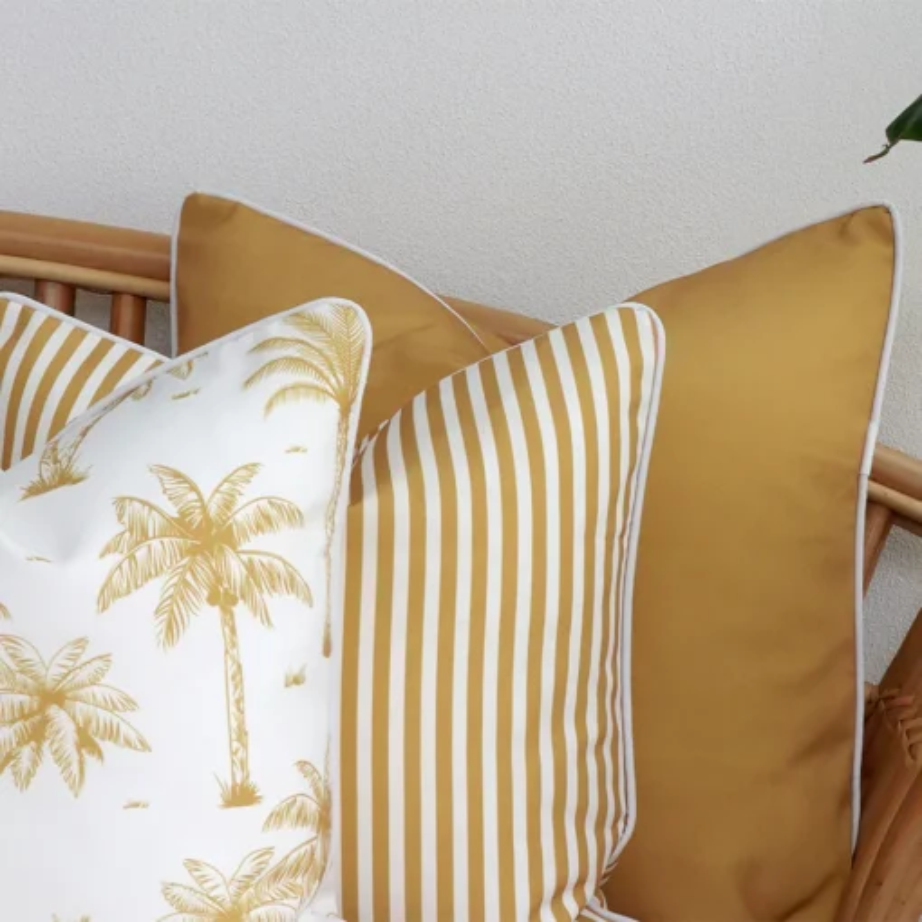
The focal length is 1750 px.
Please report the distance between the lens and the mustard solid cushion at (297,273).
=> 1.46 metres.
